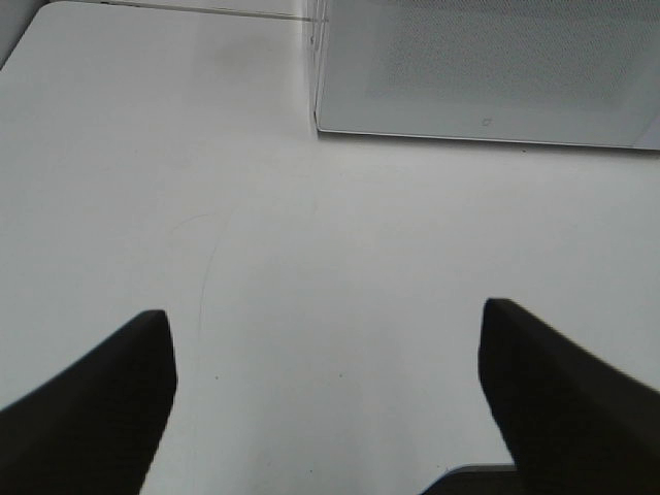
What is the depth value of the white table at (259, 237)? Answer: Roughly 44.7 cm from the viewpoint.
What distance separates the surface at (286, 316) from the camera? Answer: It's 39.9 cm away.
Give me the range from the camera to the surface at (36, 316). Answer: About 38.3 cm.
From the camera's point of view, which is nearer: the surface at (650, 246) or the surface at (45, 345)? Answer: That would be the surface at (45, 345).
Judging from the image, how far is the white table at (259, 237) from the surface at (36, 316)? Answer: It's about 17.8 cm.
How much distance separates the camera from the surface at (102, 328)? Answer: Roughly 38.1 cm from the viewpoint.
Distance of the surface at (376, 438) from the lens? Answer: Depth: 34.5 cm.
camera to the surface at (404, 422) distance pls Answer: About 35.3 cm.
